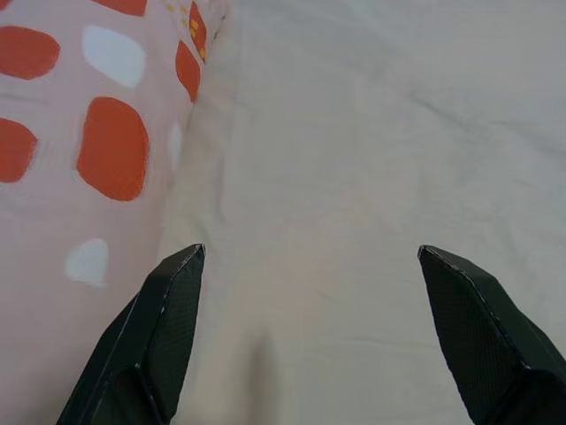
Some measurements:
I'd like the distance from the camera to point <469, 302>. around 8.1 cm
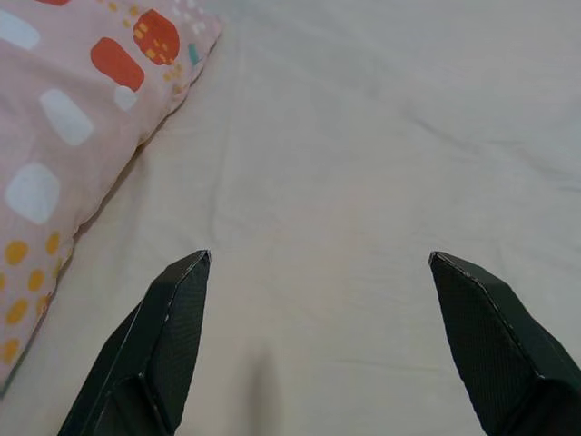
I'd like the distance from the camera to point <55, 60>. around 28.0 cm
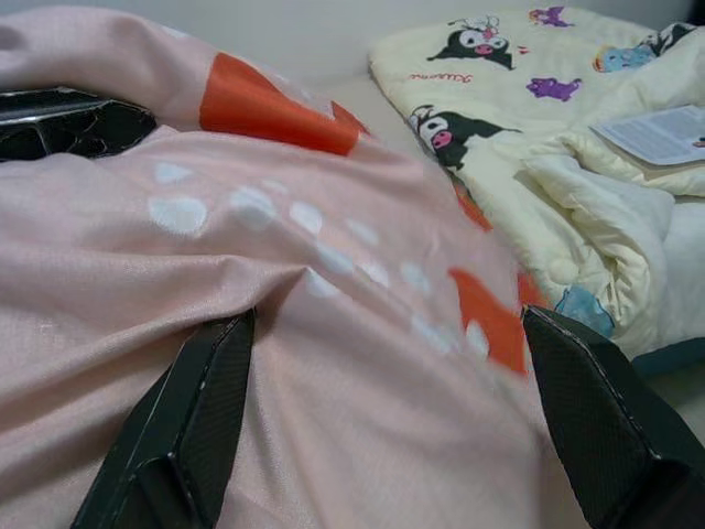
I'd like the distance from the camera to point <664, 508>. around 7.8 cm
